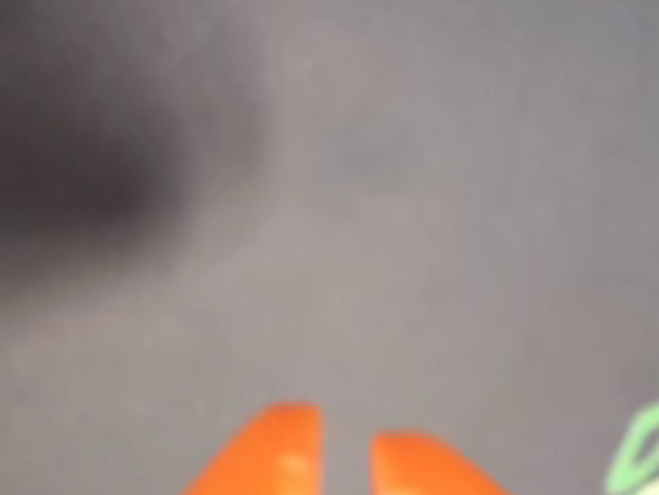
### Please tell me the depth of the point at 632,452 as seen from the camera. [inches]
14.5 in.

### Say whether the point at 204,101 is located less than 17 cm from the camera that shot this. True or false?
True.

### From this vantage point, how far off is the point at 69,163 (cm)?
12.0 cm.

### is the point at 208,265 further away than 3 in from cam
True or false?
True.

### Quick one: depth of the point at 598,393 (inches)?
12.1 in.

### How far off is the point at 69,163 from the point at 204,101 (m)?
0.033 m.

